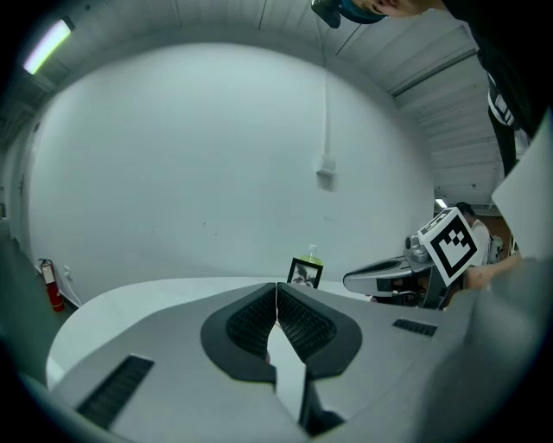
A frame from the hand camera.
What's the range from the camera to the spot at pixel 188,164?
496 mm

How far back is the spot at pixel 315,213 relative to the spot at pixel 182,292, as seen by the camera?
288 mm

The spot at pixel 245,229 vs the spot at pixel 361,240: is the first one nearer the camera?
Yes

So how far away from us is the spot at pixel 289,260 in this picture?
626 mm

